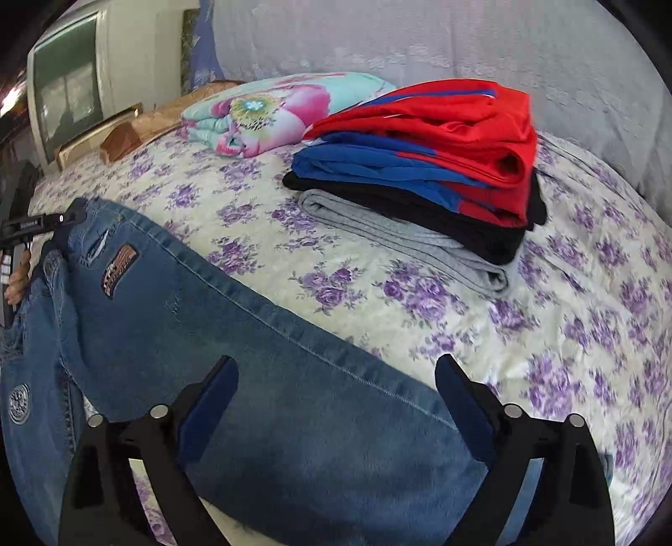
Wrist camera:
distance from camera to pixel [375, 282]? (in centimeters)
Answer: 21.5 centimeters
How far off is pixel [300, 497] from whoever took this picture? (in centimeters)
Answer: 10.7 centimeters
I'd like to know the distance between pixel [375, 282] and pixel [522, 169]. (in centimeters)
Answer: 15.1 centimeters
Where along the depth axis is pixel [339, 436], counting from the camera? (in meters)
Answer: 0.128 meters
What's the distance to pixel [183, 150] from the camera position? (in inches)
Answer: 16.3 inches
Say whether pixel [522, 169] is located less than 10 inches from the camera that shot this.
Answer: Yes
